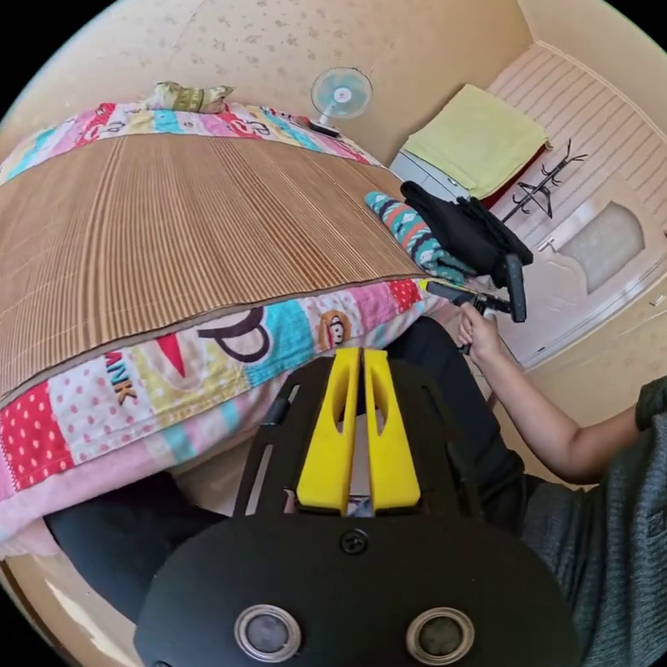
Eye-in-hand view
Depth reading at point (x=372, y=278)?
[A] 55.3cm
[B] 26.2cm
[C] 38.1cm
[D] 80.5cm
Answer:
[A]
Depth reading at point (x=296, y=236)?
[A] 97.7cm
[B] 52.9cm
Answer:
[B]
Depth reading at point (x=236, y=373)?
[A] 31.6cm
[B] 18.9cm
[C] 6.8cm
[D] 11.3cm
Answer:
[A]
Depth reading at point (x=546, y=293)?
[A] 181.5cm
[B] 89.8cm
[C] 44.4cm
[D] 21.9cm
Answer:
[A]
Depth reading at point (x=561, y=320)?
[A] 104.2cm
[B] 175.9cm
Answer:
[B]
